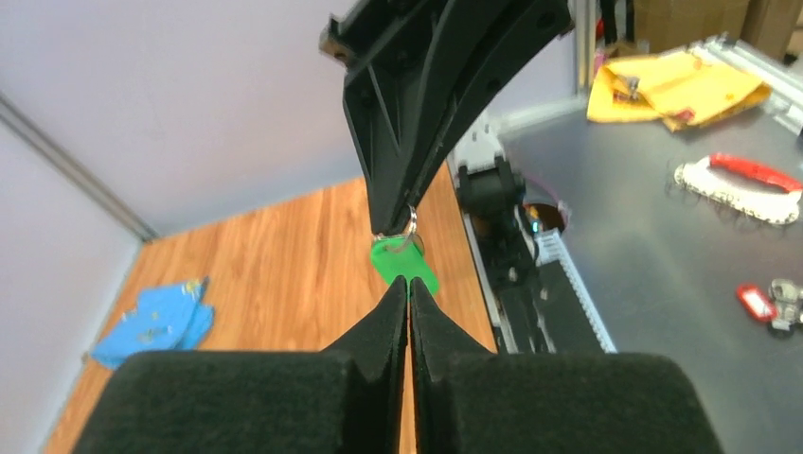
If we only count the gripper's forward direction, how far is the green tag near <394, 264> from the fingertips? 1.0 inches
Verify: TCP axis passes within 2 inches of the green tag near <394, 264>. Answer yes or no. yes
